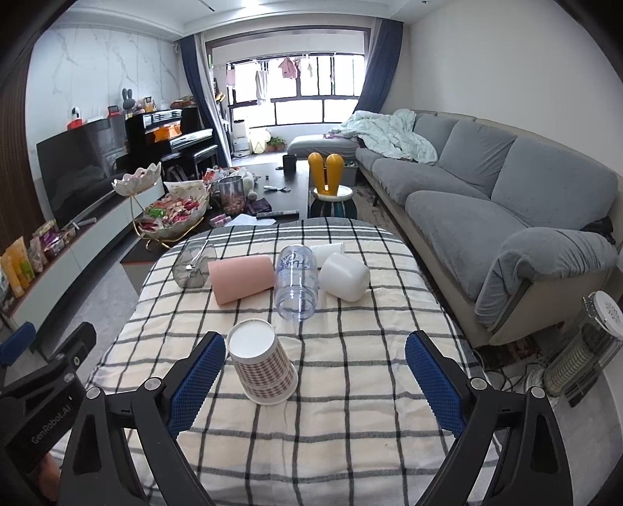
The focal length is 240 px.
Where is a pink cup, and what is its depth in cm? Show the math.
Pixel: (236, 278)
Edges: (238, 258), (247, 296)
Size in the image = √((247 - 238)² + (296 - 258)²) = 39 px
Physical size ≈ 6.5 cm
Distance from the camera = focal length × physical size / size in the image = 240 × 6.5 / 39 = 40.0 cm
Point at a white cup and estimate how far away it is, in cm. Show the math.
Pixel: (342, 276)
Edges: (322, 267), (367, 288)
Size in the image = √((367 - 322)² + (288 - 267)²) = 50 px
Physical size ≈ 7.8 cm
Distance from the camera = focal length × physical size / size in the image = 240 × 7.8 / 50 = 37.4 cm
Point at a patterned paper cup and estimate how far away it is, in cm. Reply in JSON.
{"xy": [269, 378], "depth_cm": 23.0}
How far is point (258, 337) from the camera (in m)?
0.228
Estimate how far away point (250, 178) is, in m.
1.067
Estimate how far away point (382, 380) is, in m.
0.275
